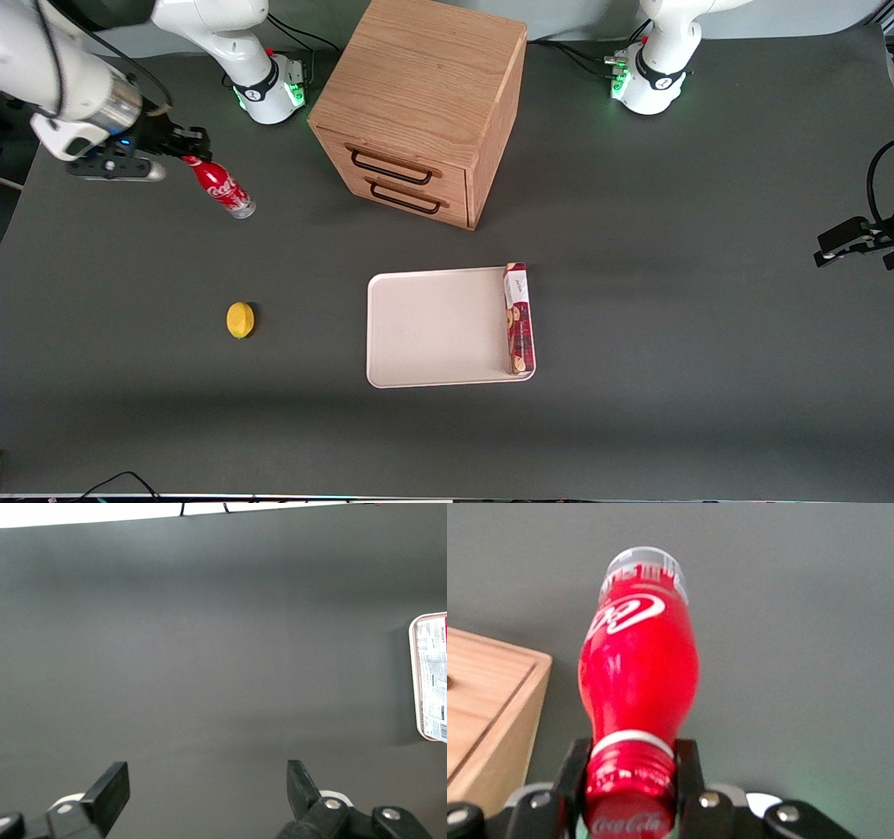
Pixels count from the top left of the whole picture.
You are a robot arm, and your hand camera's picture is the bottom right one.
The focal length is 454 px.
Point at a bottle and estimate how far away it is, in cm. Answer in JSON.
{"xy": [637, 668], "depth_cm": 15.5}
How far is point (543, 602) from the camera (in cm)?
55.8
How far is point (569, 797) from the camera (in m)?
0.118
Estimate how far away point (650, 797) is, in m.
0.118
